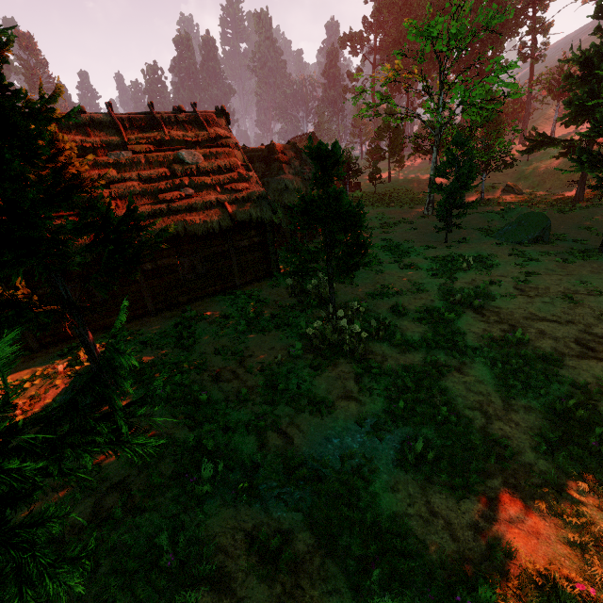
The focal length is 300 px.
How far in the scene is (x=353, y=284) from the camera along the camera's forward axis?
14.7 meters

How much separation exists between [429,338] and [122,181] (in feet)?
42.2

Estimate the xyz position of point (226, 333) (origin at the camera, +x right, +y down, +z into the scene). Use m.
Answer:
(-2.83, 1.19, 11.40)

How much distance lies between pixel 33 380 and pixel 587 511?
13.8 meters

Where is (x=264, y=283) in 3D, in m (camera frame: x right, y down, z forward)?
(-1.86, -0.92, 15.09)

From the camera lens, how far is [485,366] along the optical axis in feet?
27.3

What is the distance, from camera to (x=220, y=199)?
1310cm

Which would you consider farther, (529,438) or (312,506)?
(529,438)

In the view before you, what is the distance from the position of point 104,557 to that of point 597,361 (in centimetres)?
1164

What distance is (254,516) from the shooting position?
5.01 meters

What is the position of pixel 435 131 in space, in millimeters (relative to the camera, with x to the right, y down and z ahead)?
(10326, -13079, 23188)

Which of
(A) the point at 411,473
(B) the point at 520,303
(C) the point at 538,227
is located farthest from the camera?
(C) the point at 538,227

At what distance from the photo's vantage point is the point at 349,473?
231 inches

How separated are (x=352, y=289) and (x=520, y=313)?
646cm

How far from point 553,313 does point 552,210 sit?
50.7ft

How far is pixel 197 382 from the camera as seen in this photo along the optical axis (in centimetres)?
868

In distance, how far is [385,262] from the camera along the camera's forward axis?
17.0 metres

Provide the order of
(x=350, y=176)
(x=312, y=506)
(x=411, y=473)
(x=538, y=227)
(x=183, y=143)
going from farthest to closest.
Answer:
(x=350, y=176)
(x=538, y=227)
(x=183, y=143)
(x=411, y=473)
(x=312, y=506)

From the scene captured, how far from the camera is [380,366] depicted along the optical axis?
28.4ft

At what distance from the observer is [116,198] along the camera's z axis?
38.1 feet

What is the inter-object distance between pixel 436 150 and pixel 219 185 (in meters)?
18.7

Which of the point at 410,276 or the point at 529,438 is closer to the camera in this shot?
the point at 529,438
